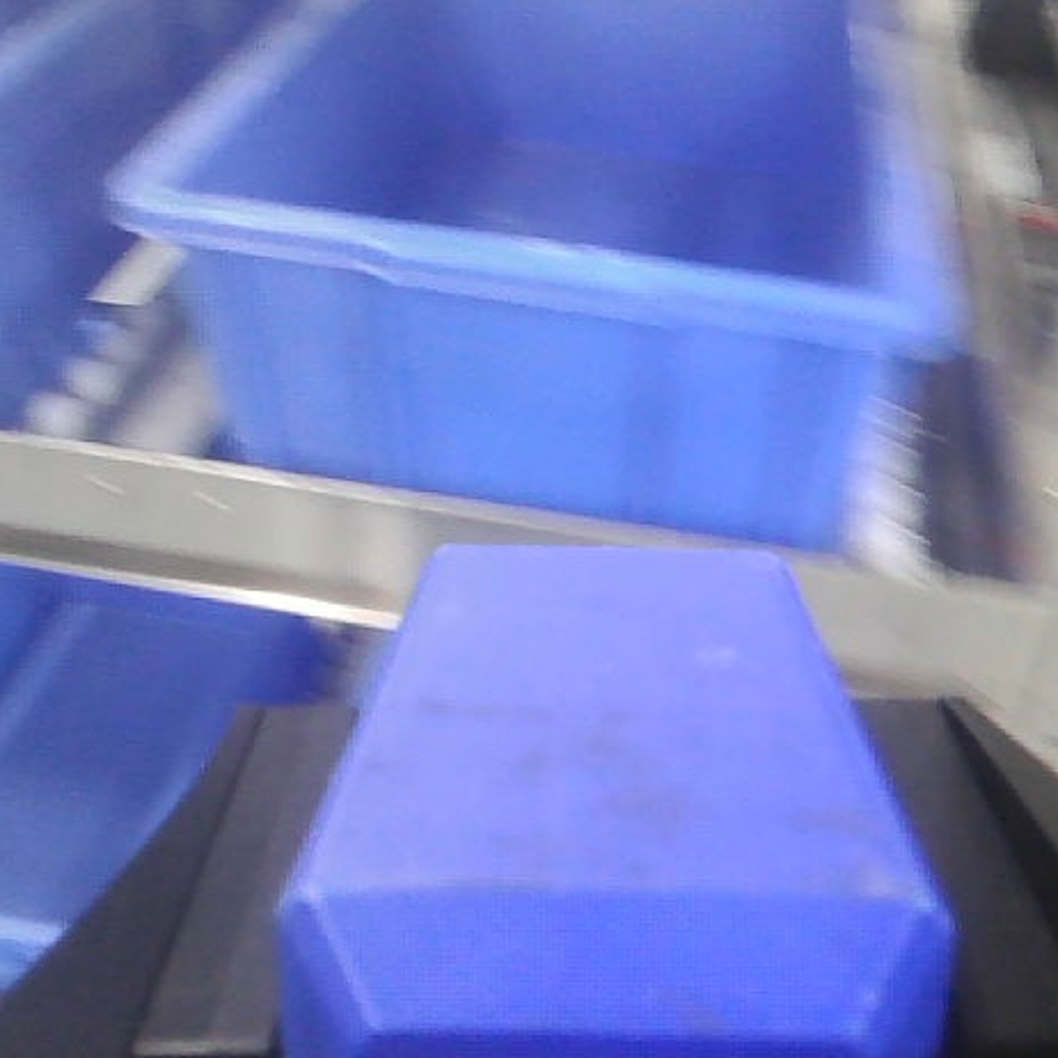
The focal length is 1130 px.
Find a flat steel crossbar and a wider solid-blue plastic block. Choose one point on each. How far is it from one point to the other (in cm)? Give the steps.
Flat steel crossbar: pixel (99, 498), depth ~ 58.8 cm
Wider solid-blue plastic block: pixel (605, 763), depth ~ 8.3 cm
Offset across the image ~ 25.9 cm
Depth offset = 58.8 - 8.3 = 50.5 cm
Distance = sqrt(offset across the image**2 + depth offset**2) = sqrt(25.9**2 + 50.5**2) = 56.8 cm
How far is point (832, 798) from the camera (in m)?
0.08
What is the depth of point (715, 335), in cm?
48.3
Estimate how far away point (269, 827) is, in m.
0.09
